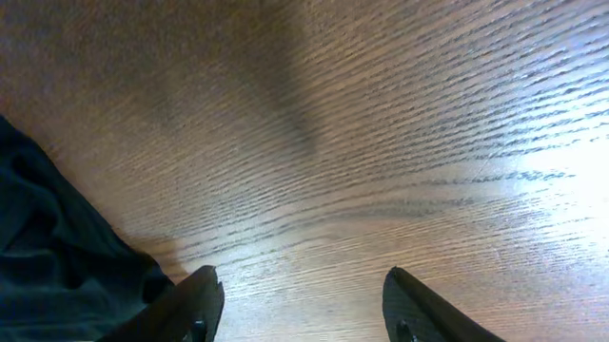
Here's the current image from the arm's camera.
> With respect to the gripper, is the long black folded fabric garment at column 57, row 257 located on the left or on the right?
left
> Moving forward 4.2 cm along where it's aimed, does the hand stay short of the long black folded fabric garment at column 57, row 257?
yes
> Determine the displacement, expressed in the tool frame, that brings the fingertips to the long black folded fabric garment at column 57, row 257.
14.7 cm to the left, 5.4 cm down, 7.3 cm forward
